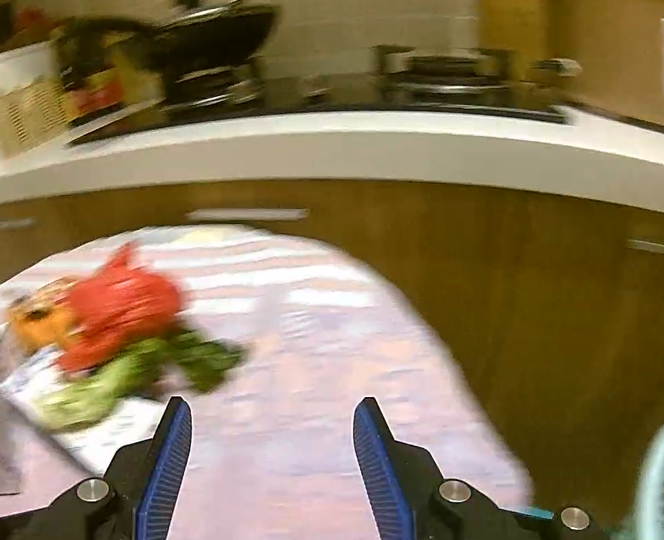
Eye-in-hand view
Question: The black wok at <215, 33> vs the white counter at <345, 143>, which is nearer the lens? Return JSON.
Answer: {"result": "white counter"}

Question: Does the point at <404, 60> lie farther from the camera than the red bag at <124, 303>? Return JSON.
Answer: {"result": true}

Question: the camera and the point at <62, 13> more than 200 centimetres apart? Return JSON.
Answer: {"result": false}

